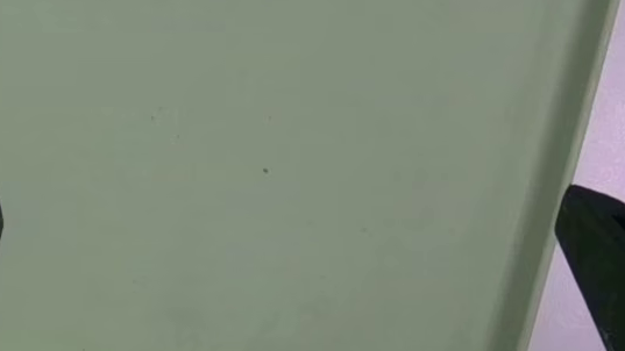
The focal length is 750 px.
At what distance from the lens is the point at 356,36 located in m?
0.248

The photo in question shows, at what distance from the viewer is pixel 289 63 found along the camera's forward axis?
9.65 inches

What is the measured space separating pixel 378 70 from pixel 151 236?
0.089 m

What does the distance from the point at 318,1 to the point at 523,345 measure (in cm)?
12.4

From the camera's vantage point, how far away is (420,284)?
22.9 centimetres

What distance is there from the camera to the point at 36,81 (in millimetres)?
239

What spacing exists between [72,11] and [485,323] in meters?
0.165

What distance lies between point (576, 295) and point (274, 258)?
0.298ft

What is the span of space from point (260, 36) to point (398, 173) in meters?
0.063

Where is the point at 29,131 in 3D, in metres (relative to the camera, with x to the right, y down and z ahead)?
(-0.091, -0.014, 0.235)

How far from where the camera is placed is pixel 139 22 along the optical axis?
0.246m

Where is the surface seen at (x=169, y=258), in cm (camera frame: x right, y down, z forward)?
(-4.4, 2.6, 22.7)

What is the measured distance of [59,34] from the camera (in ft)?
0.801

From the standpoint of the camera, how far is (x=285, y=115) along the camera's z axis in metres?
0.240

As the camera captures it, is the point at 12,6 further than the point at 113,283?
Yes

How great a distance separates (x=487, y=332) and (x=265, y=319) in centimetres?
6.5

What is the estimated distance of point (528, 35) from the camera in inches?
9.88

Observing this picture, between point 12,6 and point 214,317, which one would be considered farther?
point 12,6

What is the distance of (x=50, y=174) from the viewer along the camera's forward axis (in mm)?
232

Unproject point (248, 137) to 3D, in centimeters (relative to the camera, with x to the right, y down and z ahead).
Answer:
(-2.1, -1.2, 23.8)
